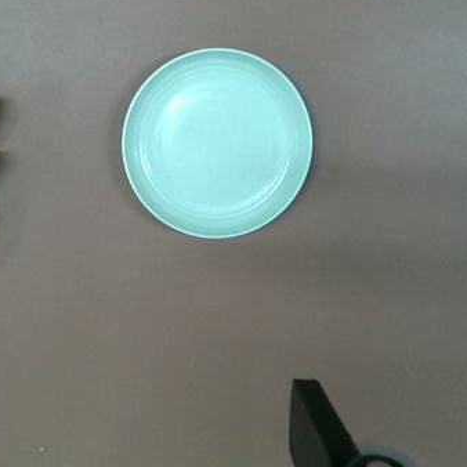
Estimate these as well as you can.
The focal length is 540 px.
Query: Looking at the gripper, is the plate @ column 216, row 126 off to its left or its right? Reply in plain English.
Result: The lateral correction needed for the plate @ column 216, row 126 is to the right.
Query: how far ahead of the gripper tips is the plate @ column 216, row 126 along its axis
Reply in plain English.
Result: The remaining forward travel before the fingers are even with the plate @ column 216, row 126 is 42.3 cm.
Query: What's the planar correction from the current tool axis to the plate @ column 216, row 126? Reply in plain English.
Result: Aligning the claw with the plate @ column 216, row 126 in the end effector's frame takes 6.2 cm to the right and 11.3 cm up.
